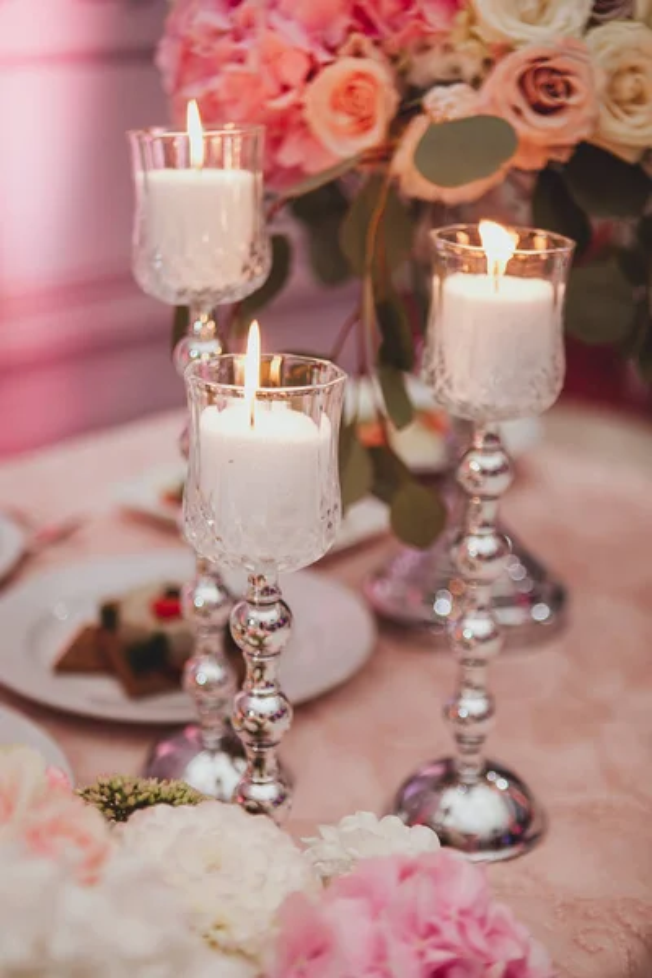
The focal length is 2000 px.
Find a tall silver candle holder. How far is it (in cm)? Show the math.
Position in the image: (202, 274)
Edge pixels: (193, 103), (207, 792)
Apparent span = sqrt((207 - 193)^2 + (792 - 103)^2) = 689 px
Real span ≈ 35.8 cm
Depth = focal length * real span / apparent span = 2000 * 35.8 / 689 = 103.9 cm
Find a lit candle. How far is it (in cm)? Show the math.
Position in the image: (264, 473)
Edge pixels: (251, 326), (274, 564)
Apparent span = sqrt((274 - 251)^2 + (564 - 326)^2) = 239 px
Real span ≈ 10.6 cm
Depth = focal length * real span / apparent span = 2000 * 10.6 / 239 = 88.7 cm
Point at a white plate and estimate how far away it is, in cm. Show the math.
Position in the image: (167, 512)
Edge pixels: (114, 489), (385, 525)
Apparent span = sqrt((385 - 114)^2 + (525 - 489)^2) = 273 px
Real span ≈ 20.4 cm
Depth = focal length * real span / apparent span = 2000 * 20.4 / 273 = 149.5 cm
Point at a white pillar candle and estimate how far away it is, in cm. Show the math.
Position in the image: (496, 343)
Edge pixels: (499, 229), (502, 416)
Apparent span = sqrt((502 - 499)^2 + (416 - 229)^2) = 187 px
Real span ≈ 9.3 cm
Depth = focal length * real span / apparent span = 2000 * 9.3 / 187 = 99.5 cm
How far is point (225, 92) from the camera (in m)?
1.114
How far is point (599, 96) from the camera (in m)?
1.042
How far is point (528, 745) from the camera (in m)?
1.156
